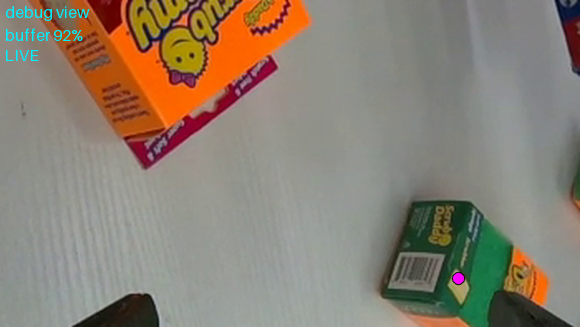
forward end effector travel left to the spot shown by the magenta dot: 15.0 cm
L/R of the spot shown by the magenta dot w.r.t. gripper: right
